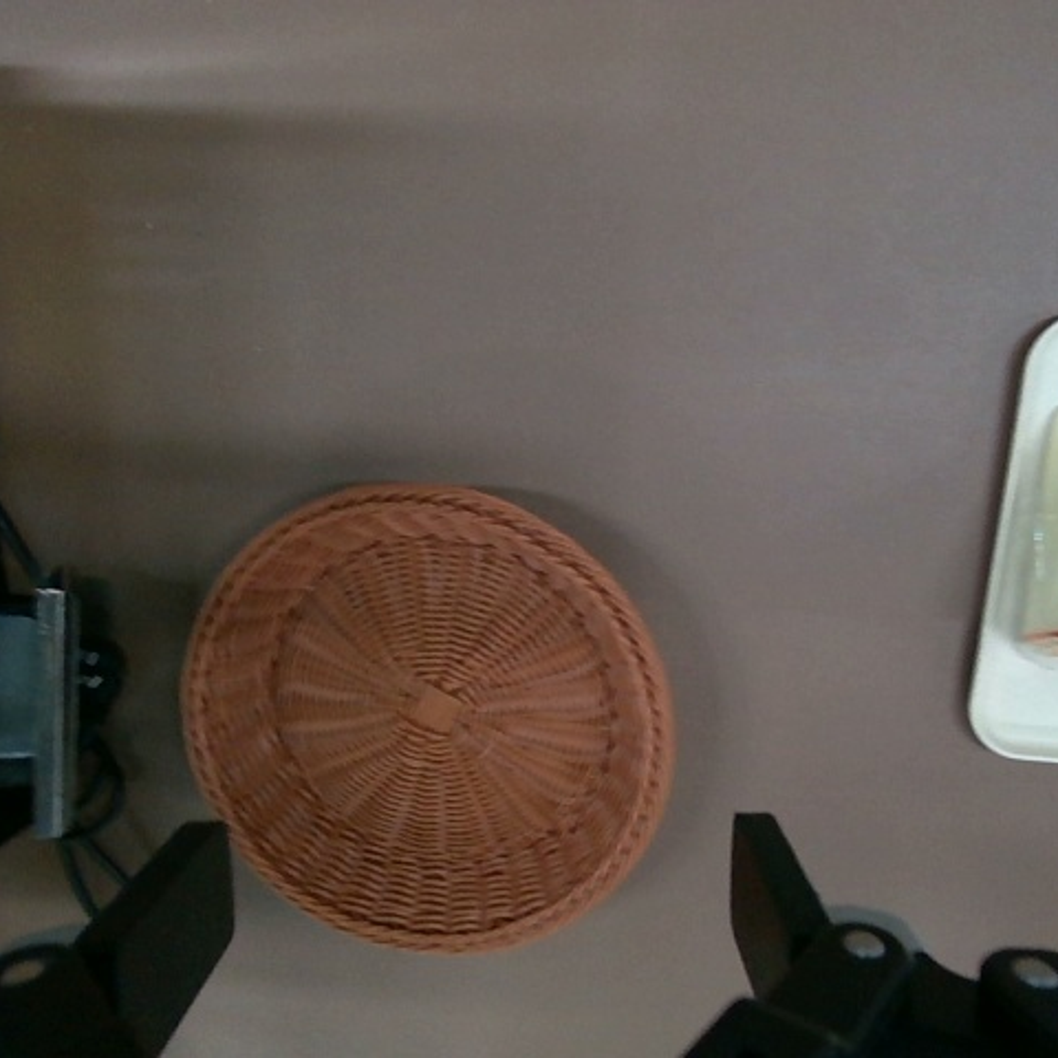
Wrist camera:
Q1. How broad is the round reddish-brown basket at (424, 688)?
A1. 28.8 centimeters

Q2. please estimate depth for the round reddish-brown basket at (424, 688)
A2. 54.1 centimeters

